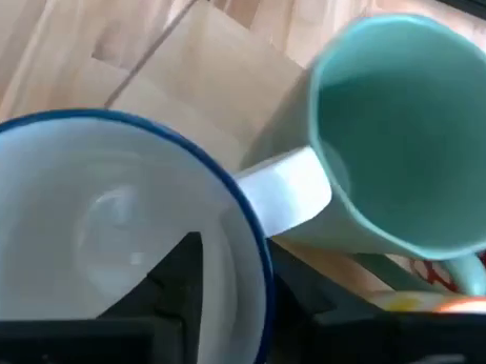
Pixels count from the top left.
> how much further does the gripper need to advance to be level with the teal mug at pixel (x=408, y=137)
About 7 centimeters
> Say whether I should move up or down, in my camera's view, to point at the teal mug at pixel (x=408, y=137).
Up
> Would you say the teal mug at pixel (x=408, y=137) is left or right of the gripper?
Right
